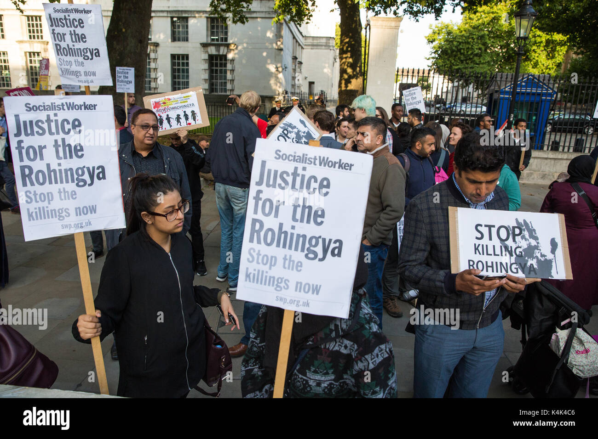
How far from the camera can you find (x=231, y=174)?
5117 mm

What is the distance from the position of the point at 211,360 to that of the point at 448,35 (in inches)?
2001

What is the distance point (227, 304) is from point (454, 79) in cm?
1275

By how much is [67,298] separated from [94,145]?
3512 mm

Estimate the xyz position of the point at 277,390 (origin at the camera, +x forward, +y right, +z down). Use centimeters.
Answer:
(190, -10, 78)

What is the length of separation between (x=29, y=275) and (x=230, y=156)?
11.1 ft

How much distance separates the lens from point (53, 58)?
107ft

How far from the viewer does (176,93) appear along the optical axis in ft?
17.7

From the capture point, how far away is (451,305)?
238cm

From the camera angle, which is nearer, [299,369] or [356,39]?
[299,369]

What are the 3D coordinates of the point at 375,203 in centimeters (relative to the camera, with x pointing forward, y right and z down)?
(395, 72, -15)

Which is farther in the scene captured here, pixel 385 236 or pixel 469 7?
pixel 469 7

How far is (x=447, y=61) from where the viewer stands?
44062mm

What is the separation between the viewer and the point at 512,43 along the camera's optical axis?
42.9 meters

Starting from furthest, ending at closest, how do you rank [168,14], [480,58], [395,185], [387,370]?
[480,58], [168,14], [395,185], [387,370]

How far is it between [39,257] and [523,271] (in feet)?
22.0

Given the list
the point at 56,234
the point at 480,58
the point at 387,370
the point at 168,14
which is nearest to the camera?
the point at 387,370

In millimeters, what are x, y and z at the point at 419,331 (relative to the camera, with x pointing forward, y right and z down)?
(2570, 741, 690)

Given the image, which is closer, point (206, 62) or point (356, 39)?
point (356, 39)

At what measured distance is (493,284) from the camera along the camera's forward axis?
2.11 metres

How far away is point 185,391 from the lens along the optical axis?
2.51 m

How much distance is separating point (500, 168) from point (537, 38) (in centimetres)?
4426

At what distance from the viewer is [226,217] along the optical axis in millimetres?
5344
